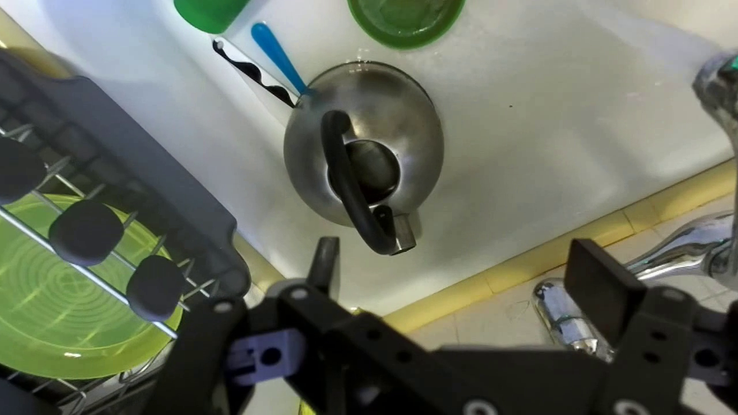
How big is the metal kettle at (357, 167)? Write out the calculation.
Physical size ≈ 19.3 cm
Endpoints: (338, 223), (392, 67)
Size in the image = √((392 − 338)² + (223 − 67)²) = 165 px
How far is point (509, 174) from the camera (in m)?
0.52
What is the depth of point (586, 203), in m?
0.44
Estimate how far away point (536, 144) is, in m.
0.53
